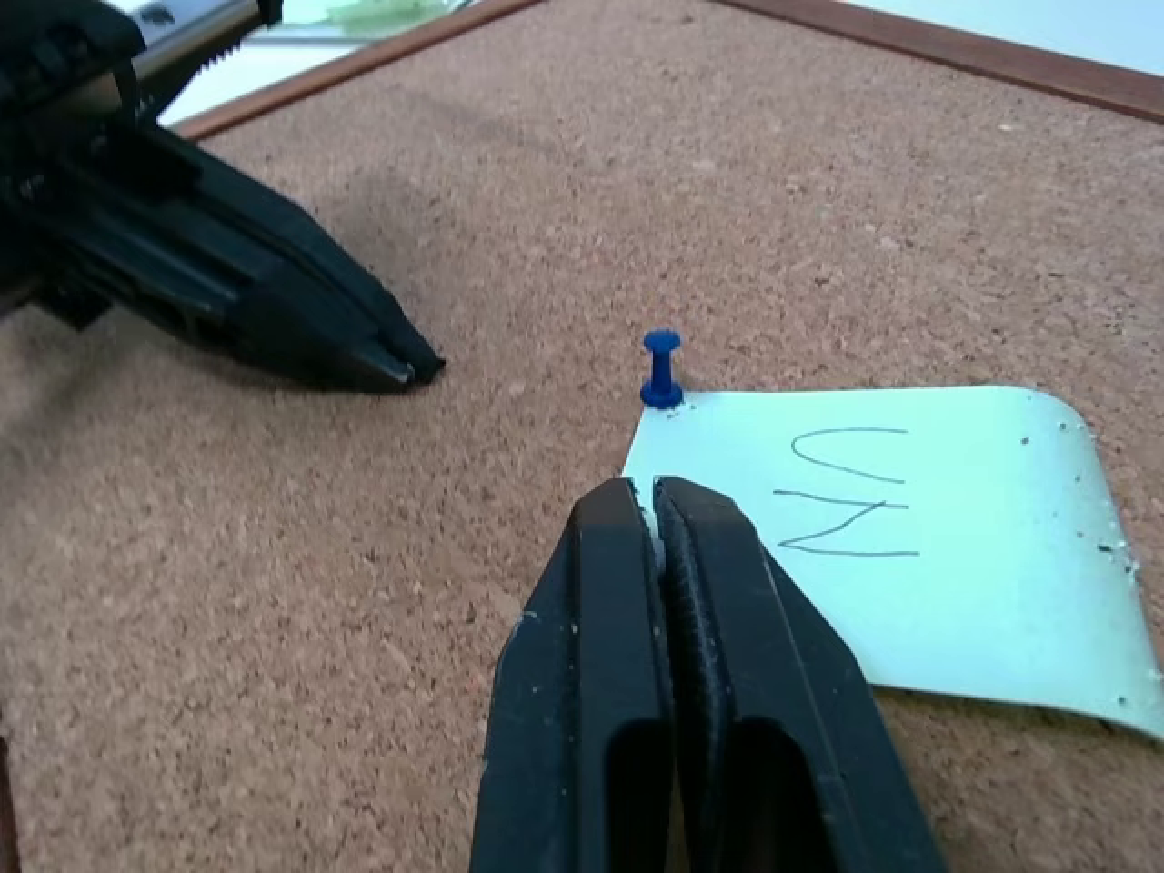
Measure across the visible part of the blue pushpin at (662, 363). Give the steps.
Actual size ≈ 1.4 cm
Edges: (662, 330), (662, 410)
Size in the image = 410 − 330 = 80 px
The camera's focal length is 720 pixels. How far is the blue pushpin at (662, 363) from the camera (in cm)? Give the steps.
Distance from the camera = focal length × actual size ÷ size in the image = 720 × 1.4 ÷ 80 = 12.6 cm
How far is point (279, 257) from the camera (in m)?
0.130
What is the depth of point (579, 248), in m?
0.166
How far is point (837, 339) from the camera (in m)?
0.134
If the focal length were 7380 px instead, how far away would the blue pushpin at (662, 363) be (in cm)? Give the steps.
Distance from the camera = focal length × actual size ÷ size in the image = 7380 × 1.4 ÷ 80 = 129.2 cm
